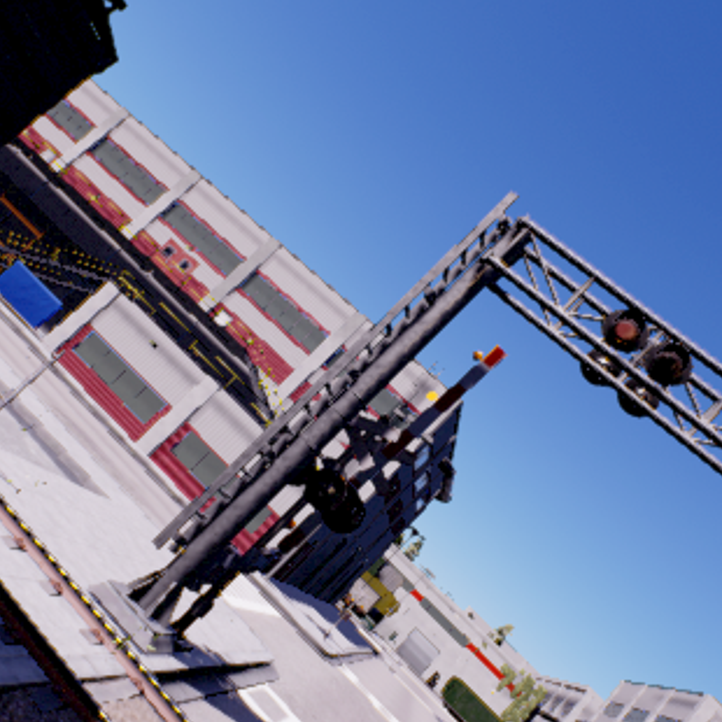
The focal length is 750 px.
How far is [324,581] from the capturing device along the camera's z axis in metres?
55.6

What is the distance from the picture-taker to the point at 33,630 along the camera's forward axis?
24.7 ft

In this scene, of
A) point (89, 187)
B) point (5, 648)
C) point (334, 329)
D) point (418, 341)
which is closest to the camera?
point (5, 648)

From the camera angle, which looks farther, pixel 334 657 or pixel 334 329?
pixel 334 329

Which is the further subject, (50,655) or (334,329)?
(334,329)

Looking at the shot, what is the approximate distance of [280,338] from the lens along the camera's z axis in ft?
157

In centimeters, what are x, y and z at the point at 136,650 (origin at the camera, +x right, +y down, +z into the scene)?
(-313, 404, 1030)

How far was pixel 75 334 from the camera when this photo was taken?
131 ft

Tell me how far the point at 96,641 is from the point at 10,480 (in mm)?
3886

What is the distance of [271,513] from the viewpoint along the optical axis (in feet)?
117

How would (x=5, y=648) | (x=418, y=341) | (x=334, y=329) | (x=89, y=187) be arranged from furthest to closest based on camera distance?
(x=89, y=187) > (x=334, y=329) > (x=418, y=341) > (x=5, y=648)

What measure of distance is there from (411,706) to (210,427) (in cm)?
2401

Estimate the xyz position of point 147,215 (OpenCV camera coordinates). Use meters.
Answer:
(-14.56, -9.94, 51.54)

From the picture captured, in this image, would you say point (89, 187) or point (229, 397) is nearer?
point (229, 397)

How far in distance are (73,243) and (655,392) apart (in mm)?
45847

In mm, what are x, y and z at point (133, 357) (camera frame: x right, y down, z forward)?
(-11864, -178, 39186)

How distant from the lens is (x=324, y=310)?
4820 cm

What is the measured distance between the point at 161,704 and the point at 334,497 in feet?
13.7

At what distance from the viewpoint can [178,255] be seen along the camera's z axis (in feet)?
165

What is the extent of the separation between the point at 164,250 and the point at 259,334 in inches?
364

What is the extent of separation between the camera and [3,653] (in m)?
7.03

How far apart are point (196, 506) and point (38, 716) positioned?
464 cm

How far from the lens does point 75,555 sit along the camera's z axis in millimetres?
11779
